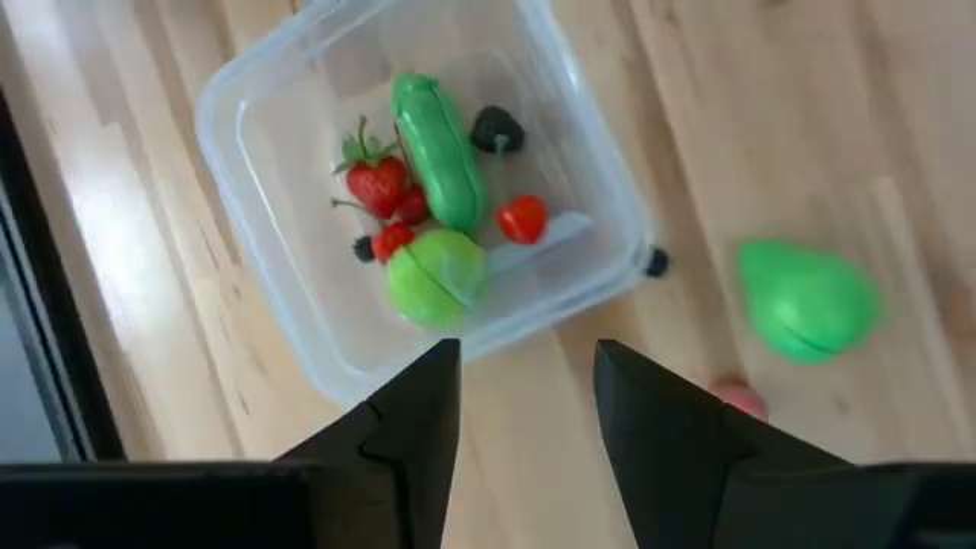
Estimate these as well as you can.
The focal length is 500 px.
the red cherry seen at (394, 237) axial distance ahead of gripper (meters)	0.153
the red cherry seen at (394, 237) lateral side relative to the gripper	left
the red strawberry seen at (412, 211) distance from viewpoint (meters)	0.263
